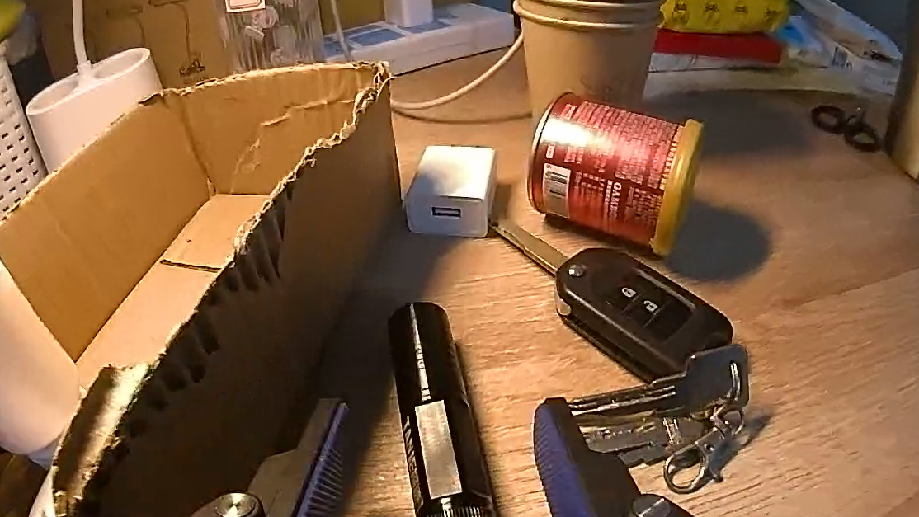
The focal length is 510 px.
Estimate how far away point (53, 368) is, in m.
0.123
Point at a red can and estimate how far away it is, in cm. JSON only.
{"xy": [615, 170], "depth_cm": 17.8}
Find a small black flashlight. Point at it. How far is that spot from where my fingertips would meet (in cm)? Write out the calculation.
Where the fingertips would meet: pixel (443, 416), depth ≈ 12.9 cm
Small black flashlight: pixel (445, 460), depth ≈ 12.7 cm
Ahead = object depth - fingertip depth = 12.7 - 12.9 = -0.2 cm
Right of the fingertips ≈ 0.1 cm
Down from the fingertips ≈ 1.2 cm
Total distance = sqrt(ahead^2 + right^2 + down^2) = sqrt((-0.2)^2 + 0.1^2 + 1.2^2) = 1.2 cm
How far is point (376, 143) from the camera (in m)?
0.185
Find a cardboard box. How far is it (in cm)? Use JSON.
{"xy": [193, 256], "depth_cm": 21.7}
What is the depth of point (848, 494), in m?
0.116
